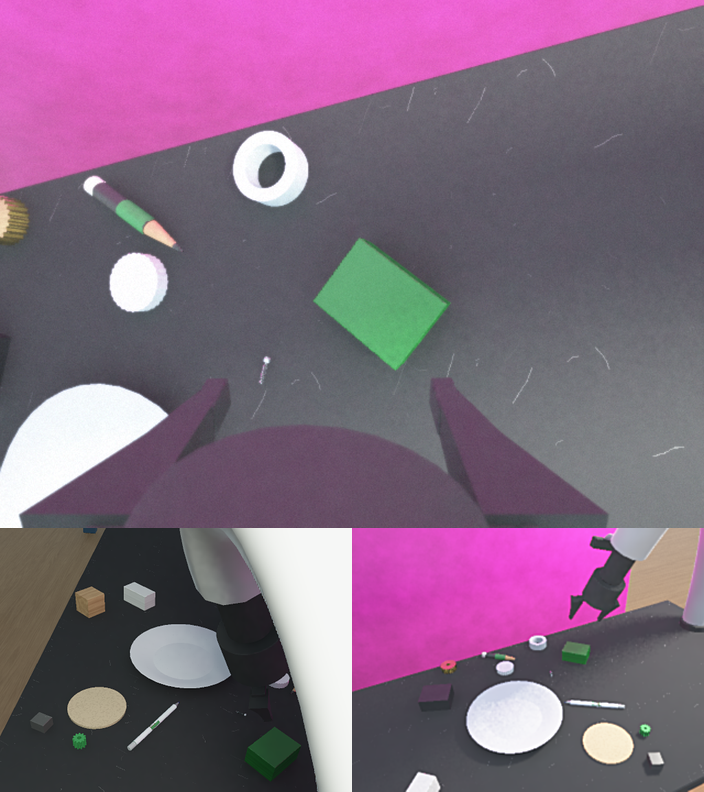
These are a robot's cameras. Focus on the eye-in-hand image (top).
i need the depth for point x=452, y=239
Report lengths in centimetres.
around 28.0 centimetres
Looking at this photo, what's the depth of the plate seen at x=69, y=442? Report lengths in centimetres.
around 34.9 centimetres
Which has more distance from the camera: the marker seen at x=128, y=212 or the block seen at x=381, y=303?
the marker
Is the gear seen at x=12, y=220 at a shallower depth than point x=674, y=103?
no
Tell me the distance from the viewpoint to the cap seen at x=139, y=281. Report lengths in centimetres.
around 33.5 centimetres
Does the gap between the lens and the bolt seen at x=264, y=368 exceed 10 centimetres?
yes
